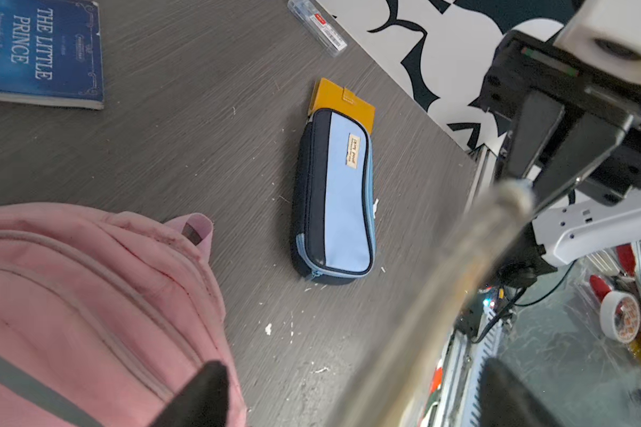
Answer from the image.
In the camera image, if the gripper moves a little to the left, is it moving toward or away from the grey strip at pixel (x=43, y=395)?

toward

Splitting the image down the middle and listing items per half, on which half's list, right or left, does the grey strip appear?

left

If a hand at the photo's centre reaches for the pink bag at pixel (x=71, y=299), does it go right or left?

left

